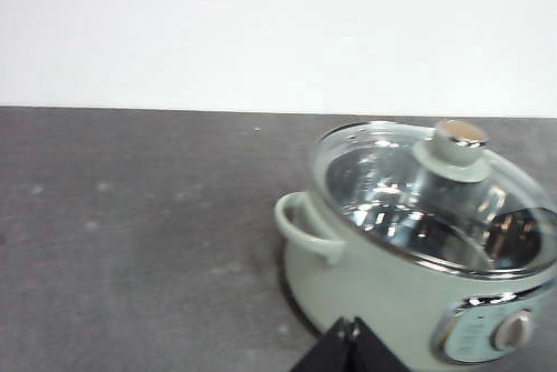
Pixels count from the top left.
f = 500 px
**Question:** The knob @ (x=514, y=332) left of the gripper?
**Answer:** no

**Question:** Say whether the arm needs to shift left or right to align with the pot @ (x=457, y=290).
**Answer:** For alignment with the pot @ (x=457, y=290), the direction of travel is right.

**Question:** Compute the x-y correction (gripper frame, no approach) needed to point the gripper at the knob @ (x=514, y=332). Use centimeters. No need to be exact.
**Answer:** To line the gripper up with the knob @ (x=514, y=332) in its own frame, it should move 13 centimeters to the right and 14 centimeters down.

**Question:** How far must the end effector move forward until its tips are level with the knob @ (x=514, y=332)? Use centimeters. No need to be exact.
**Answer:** Along the tool axis, the knob @ (x=514, y=332) sits beyond the tool tip by 23 centimeters.

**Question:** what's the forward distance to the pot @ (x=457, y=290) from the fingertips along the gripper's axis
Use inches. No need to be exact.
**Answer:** In the gripper's forward direction, the gap from the tips to the pot @ (x=457, y=290) measures 8 inches.

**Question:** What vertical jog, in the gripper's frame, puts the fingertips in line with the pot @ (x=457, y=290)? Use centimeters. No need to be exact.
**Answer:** In the end effector's frame, the vertical correction needed to align with the pot @ (x=457, y=290) is 9 centimeters down.

